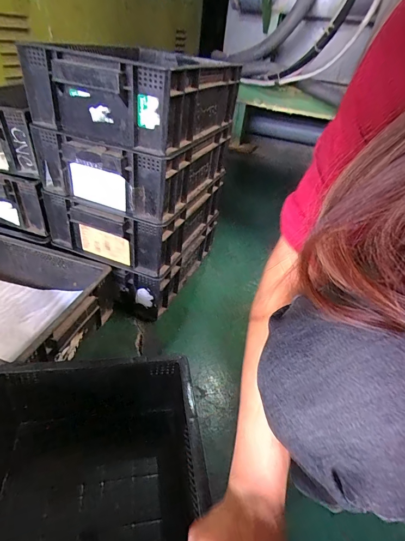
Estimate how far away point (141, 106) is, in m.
0.52
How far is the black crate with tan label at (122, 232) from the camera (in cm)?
68.8
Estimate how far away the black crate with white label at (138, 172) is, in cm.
62.7
